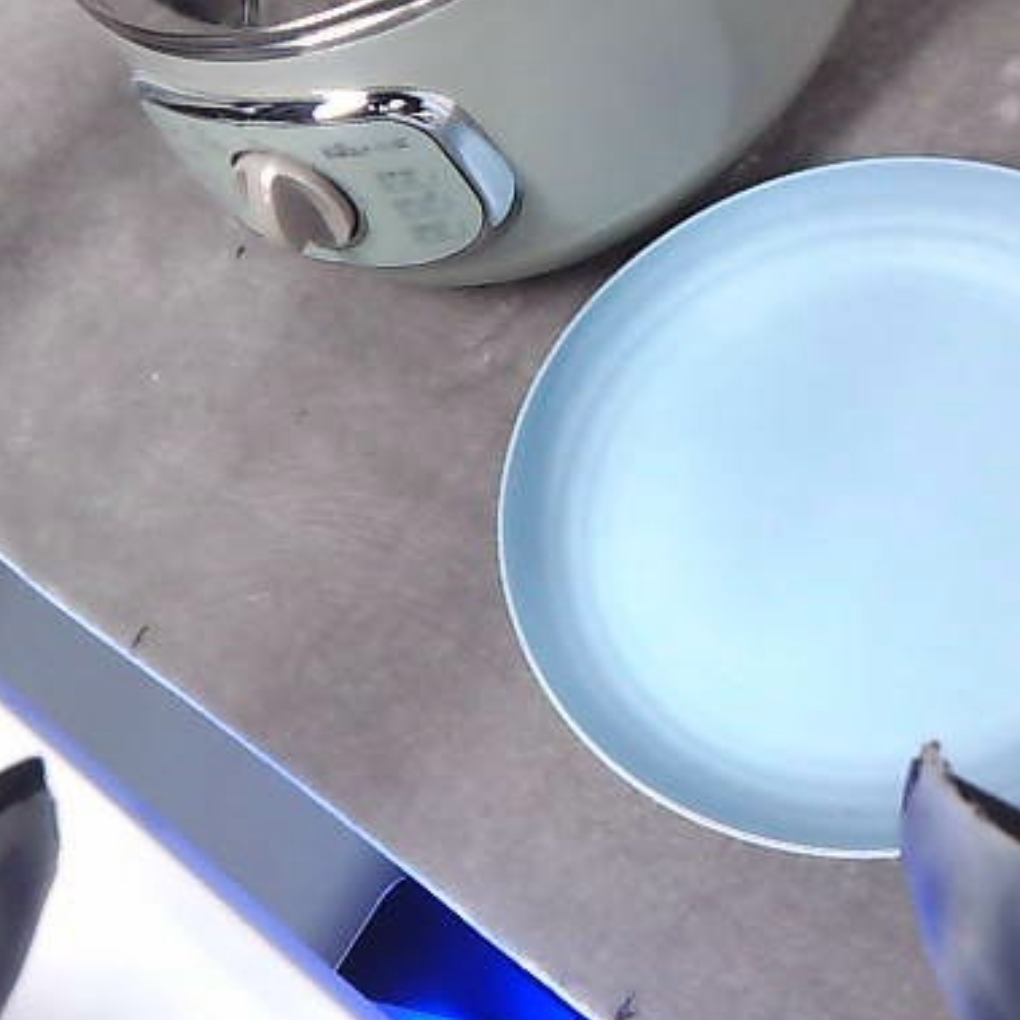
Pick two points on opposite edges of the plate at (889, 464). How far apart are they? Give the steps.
Physical span ≈ 17.3 cm
Edge pixels: (801, 173), (947, 755)
Span in the image = √((947 - 801)² + (755 - 173)²) = 600 px
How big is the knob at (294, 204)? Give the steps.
Physical span ≈ 4.0 cm
Edge pixels: (235, 175), (358, 236)
Span in the image = √((358 - 235)² + (236 - 175)²) = 137 px
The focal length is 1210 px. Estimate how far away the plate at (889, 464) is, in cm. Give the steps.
Depth = focal length × physical span / span in the image = 1210 × 17.3 / 600 = 34.9 cm
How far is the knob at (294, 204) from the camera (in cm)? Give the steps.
Depth = focal length × physical span / span in the image = 1210 × 4.0 / 137 = 35.3 cm
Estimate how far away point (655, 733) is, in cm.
34.6
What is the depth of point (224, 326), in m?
0.471
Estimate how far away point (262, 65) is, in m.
0.318
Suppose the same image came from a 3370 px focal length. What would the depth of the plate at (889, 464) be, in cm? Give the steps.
Depth = focal length × physical span / span in the image = 3370 × 17.3 / 600 = 97.2 cm
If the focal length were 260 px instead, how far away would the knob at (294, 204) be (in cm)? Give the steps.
Depth = focal length × physical span / span in the image = 260 × 4.0 / 137 = 7.6 cm
